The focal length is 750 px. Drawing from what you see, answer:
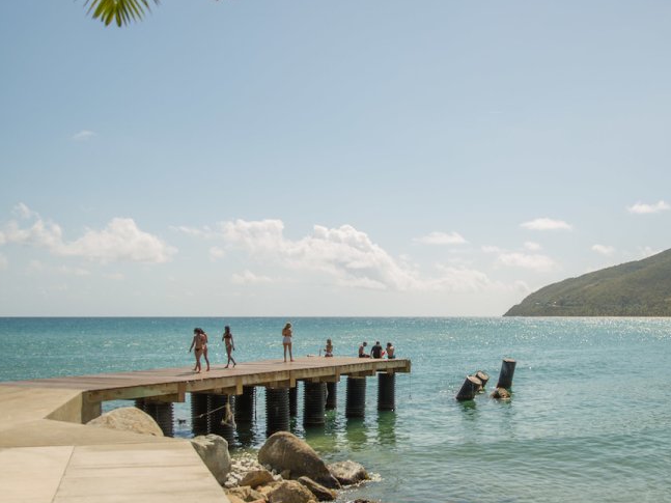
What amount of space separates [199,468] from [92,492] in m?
1.41

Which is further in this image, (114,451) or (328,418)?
(328,418)

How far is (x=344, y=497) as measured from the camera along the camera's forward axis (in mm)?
15380

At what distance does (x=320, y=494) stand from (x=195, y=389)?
6978 millimetres

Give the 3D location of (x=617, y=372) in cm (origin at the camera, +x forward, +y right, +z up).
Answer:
(4838, 1915, -824)

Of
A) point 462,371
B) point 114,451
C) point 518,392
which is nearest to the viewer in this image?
point 114,451

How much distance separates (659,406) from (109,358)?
5064 centimetres

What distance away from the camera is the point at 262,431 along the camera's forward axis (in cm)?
2621

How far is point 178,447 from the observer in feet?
33.6

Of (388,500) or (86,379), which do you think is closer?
(388,500)

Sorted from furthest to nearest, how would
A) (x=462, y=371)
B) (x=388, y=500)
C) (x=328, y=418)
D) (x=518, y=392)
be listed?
(x=462, y=371) → (x=518, y=392) → (x=328, y=418) → (x=388, y=500)

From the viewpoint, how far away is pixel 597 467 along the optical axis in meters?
18.0

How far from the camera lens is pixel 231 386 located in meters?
22.1

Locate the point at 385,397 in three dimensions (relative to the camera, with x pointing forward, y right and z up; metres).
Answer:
(30.51, 2.06, -6.06)

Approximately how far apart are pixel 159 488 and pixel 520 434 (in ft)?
60.0

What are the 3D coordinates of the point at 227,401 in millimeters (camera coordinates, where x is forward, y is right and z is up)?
(23430, -3275, -4679)

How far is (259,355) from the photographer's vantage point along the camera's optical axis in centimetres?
7739

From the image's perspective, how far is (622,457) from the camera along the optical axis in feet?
63.0

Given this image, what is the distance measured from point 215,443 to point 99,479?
10.4 ft

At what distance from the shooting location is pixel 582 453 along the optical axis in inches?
788

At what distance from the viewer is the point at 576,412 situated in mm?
29343

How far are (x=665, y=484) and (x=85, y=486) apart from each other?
13015mm

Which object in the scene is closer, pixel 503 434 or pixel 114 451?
pixel 114 451
